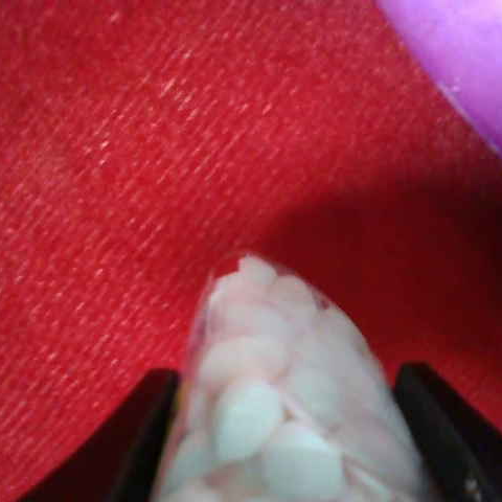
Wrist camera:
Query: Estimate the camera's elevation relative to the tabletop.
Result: 13.9 cm
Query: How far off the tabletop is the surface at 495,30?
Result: 4.5 cm
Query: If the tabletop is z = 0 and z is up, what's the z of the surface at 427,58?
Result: 3.6 cm
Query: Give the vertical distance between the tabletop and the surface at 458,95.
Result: 3.7 cm
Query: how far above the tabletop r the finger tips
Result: 3.0 cm
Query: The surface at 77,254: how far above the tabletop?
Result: 0.0 cm
